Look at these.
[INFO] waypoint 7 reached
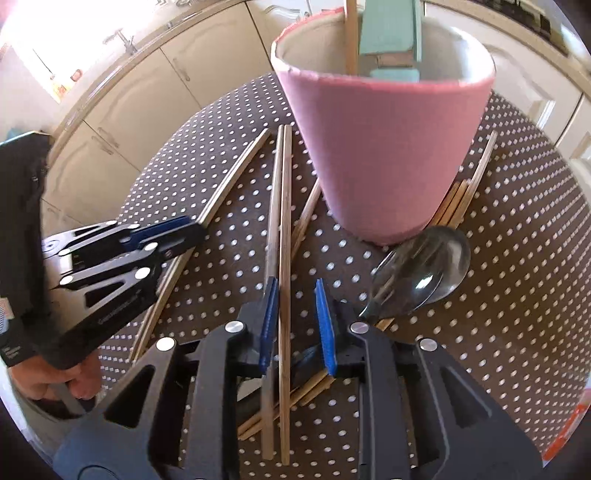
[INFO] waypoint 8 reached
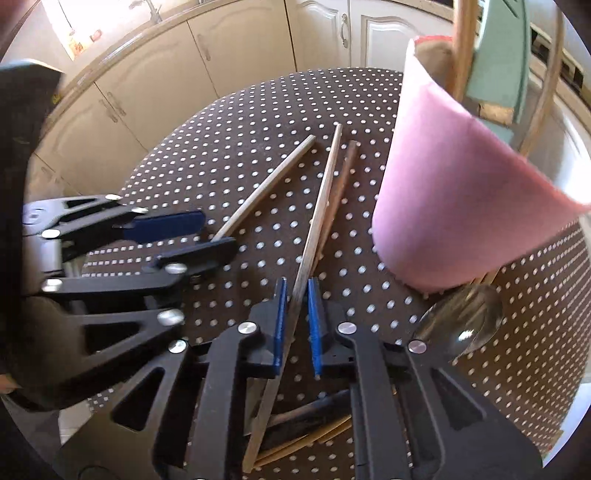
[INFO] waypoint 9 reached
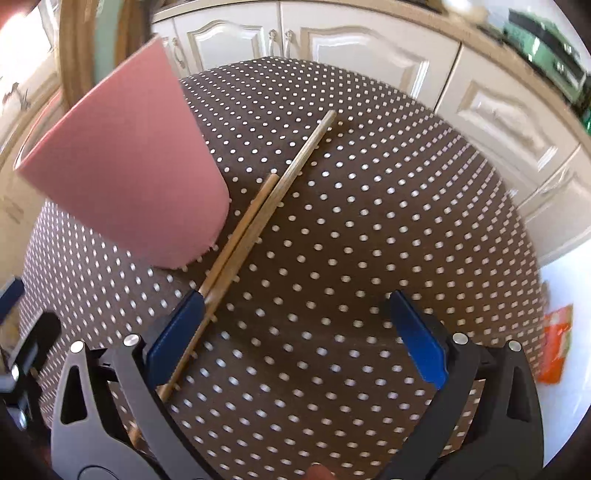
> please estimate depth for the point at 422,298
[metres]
The point at 422,298 has a depth from the camera of 0.114 metres.
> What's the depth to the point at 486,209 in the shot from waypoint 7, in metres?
The point at 486,209 in the shot from waypoint 7 has a depth from the camera of 0.120 metres.
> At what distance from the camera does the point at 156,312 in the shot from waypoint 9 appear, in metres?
Seen from the camera, the point at 156,312 in the shot from waypoint 9 lies at a depth of 0.114 metres.
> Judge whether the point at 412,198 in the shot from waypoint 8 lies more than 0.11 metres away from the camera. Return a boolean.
False
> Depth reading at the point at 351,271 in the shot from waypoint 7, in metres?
The camera is separated from the point at 351,271 in the shot from waypoint 7 by 0.132 metres.
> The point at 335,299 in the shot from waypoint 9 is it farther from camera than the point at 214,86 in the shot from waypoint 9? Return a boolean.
False
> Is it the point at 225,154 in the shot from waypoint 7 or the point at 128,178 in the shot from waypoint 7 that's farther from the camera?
Out of the point at 225,154 in the shot from waypoint 7 and the point at 128,178 in the shot from waypoint 7, the one further from the camera is the point at 128,178 in the shot from waypoint 7.
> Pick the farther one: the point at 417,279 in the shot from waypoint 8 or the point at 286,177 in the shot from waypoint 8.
Of the two, the point at 417,279 in the shot from waypoint 8 and the point at 286,177 in the shot from waypoint 8, the farther is the point at 286,177 in the shot from waypoint 8.
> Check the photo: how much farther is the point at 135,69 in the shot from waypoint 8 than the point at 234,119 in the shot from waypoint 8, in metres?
Compared with the point at 234,119 in the shot from waypoint 8, the point at 135,69 in the shot from waypoint 8 is farther from the lens by 0.342 metres.
